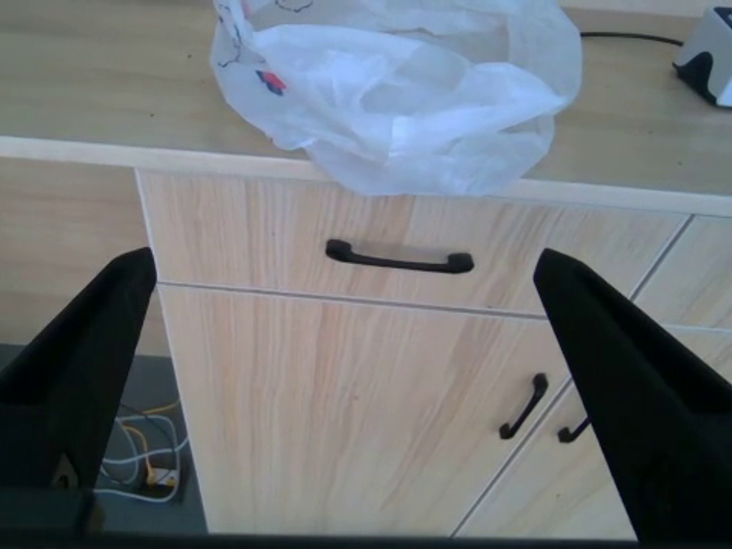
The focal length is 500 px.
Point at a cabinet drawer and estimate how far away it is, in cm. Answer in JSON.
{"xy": [243, 231], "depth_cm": 42.9}
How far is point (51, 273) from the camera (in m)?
1.11
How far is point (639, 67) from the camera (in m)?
0.56
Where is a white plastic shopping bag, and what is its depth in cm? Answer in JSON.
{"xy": [415, 89], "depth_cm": 30.6}
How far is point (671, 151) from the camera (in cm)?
42.2
